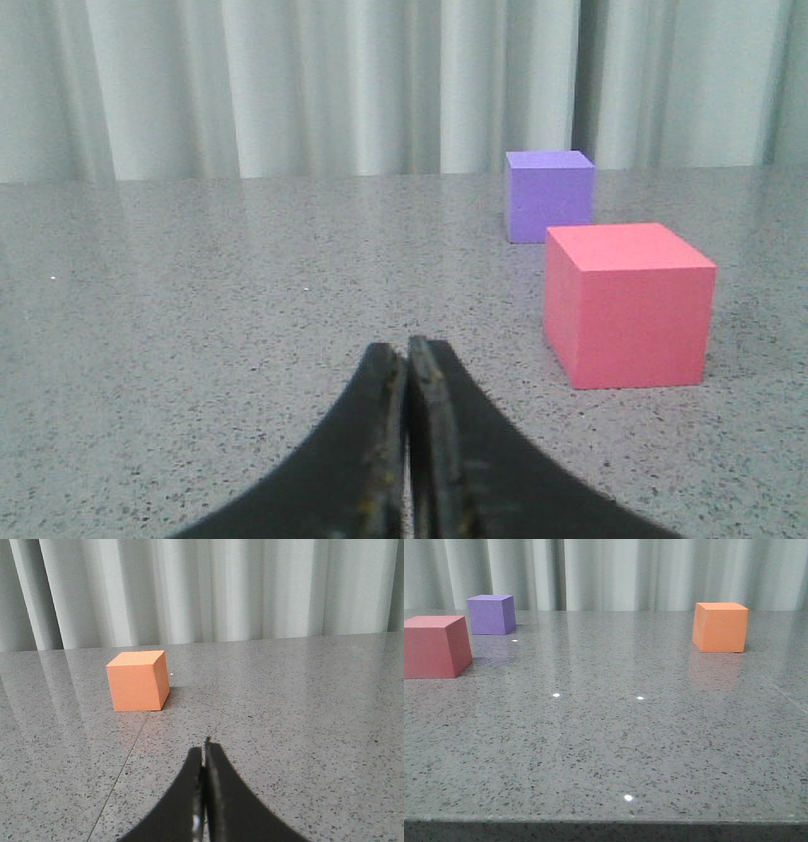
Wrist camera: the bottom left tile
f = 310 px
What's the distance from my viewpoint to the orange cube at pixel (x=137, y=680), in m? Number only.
0.380
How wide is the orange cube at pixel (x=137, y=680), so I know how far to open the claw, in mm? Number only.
81
